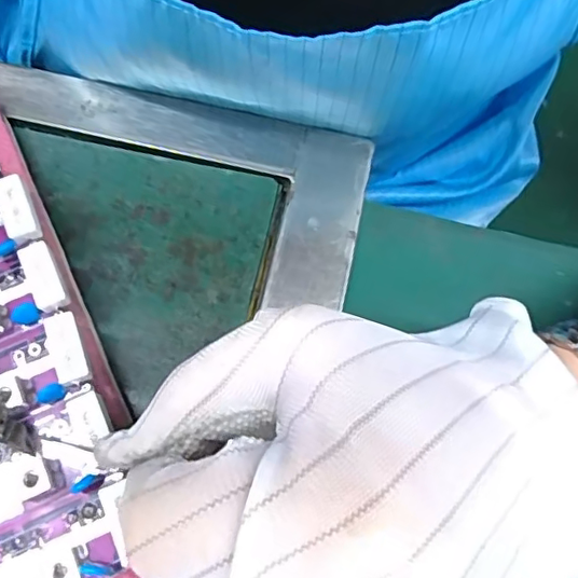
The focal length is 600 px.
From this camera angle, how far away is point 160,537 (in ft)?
0.36

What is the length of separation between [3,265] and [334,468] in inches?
5.80

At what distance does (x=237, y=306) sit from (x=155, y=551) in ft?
0.40

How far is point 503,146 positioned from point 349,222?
205 mm

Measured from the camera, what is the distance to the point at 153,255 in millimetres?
230

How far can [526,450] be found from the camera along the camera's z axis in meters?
0.14

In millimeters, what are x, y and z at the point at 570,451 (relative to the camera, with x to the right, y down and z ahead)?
(61, 36, 139)

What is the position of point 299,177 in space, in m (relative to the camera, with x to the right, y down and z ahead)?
(0.003, -0.044, 0.238)

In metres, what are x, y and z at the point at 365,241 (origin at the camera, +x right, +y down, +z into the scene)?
(0.028, -0.018, 0.232)

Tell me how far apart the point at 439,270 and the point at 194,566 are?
0.505ft

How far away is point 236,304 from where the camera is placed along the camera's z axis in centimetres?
22.6

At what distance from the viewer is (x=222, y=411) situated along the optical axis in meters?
0.14

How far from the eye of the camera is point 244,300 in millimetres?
226

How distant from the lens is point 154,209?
23.5 cm

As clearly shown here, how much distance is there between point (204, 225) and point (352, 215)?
5.8 cm

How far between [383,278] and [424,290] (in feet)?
0.05

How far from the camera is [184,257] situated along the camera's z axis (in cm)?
23.0

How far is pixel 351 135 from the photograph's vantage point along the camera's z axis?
24.3 cm
